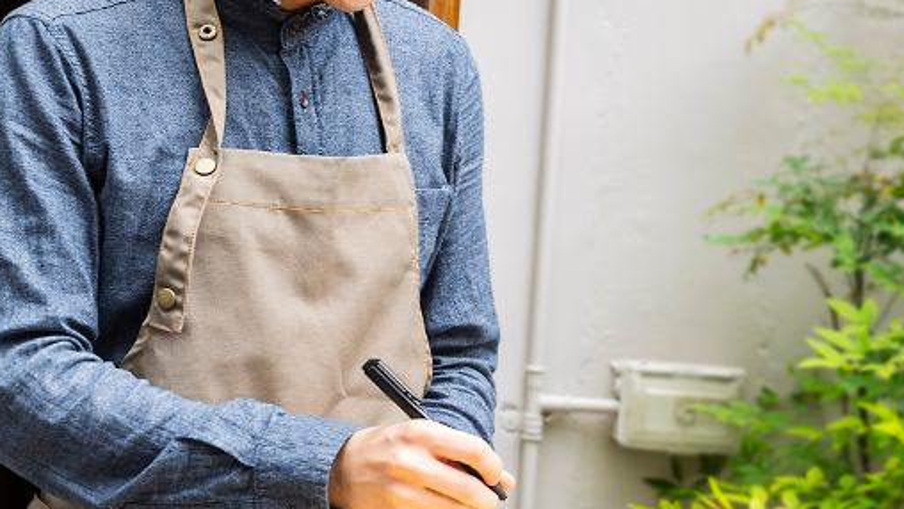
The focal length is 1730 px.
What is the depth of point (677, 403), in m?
2.85
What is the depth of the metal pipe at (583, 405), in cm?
283.4
